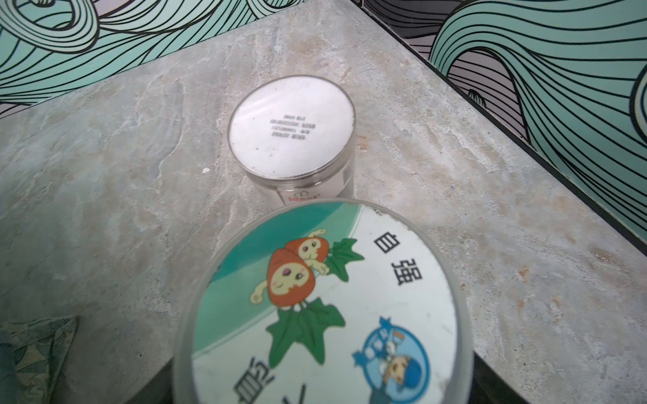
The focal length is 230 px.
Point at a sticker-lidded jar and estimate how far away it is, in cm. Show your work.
Location: (326, 300)
Edge pixels: (190, 301), (464, 301)
Apparent span = 464 - 190 = 274 px
Real span ≈ 8.1 cm
Distance from the camera = focal length · real span / apparent span = 230 · 8.1 / 274 = 6.8 cm
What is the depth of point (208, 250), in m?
0.222
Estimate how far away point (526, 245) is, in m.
0.205
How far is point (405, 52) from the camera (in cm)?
34.8
